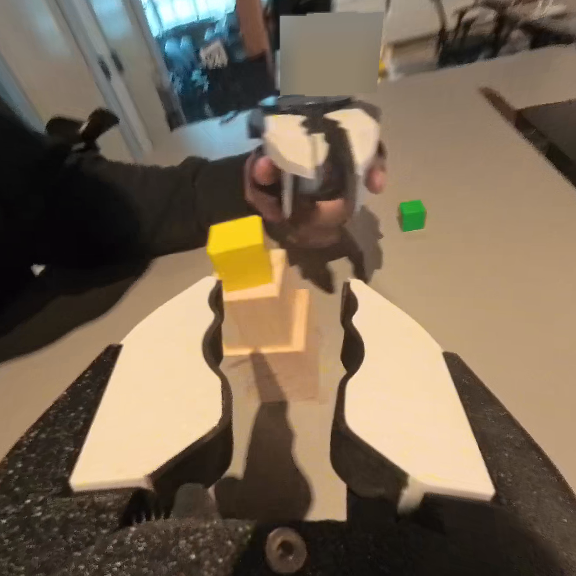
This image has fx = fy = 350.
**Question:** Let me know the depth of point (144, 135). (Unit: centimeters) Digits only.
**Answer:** 329.2

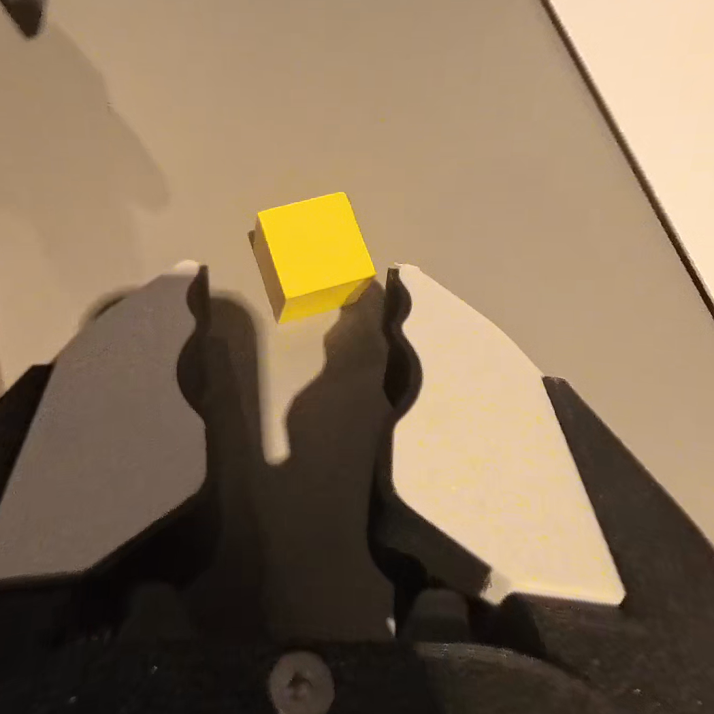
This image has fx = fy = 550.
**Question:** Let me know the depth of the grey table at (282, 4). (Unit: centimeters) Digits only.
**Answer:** 18.3

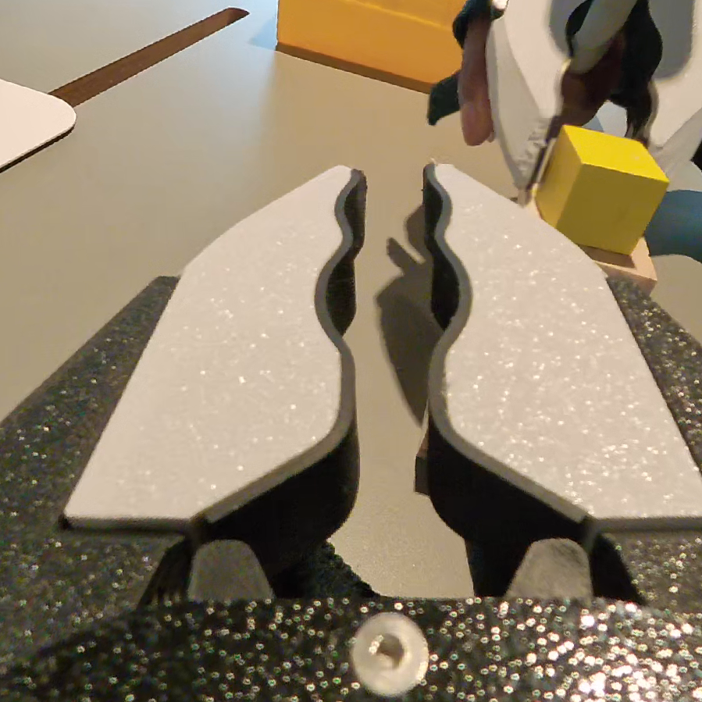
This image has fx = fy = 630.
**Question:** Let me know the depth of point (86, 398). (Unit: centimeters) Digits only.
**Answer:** 8.1

